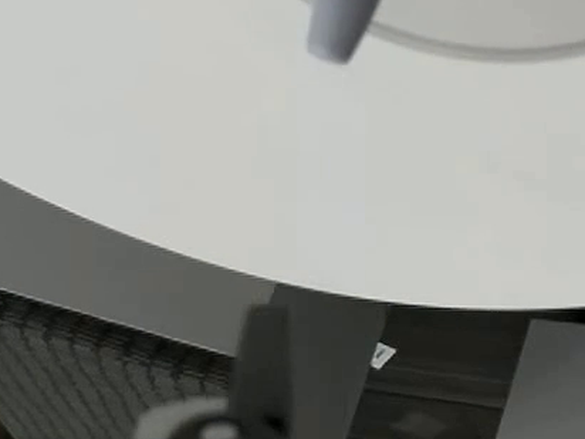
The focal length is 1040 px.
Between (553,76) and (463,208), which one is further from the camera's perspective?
(463,208)

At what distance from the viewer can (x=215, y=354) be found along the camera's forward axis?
1232mm

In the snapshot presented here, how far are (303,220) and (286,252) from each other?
3.9 centimetres

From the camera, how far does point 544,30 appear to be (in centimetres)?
17.0

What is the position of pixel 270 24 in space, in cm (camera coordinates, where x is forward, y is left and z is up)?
(38.0, 0.8, 7.1)

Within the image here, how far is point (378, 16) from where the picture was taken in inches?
6.99

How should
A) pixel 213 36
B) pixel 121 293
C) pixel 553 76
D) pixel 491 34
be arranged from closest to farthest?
1. pixel 491 34
2. pixel 553 76
3. pixel 213 36
4. pixel 121 293

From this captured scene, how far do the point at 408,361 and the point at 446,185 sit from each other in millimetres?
2019

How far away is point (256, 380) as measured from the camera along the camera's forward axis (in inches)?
5.40

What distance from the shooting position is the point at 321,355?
170.6cm

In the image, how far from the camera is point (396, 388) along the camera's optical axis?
2380mm

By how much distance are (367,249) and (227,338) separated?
765 millimetres

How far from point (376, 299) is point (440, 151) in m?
0.14

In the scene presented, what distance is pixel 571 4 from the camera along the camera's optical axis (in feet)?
0.55

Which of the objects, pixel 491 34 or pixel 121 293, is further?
pixel 121 293

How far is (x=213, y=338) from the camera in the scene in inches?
48.94

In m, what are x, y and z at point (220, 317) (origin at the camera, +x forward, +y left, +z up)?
(1.262, 0.086, -0.119)

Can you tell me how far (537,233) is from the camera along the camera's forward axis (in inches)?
16.82

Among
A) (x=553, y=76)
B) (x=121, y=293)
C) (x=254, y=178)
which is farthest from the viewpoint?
(x=121, y=293)

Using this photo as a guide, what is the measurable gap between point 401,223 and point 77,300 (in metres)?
0.91

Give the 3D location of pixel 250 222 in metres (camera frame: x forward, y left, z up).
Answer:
(0.515, 0.020, -0.001)

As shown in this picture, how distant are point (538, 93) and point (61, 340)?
1042 mm

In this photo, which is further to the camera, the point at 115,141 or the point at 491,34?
the point at 115,141
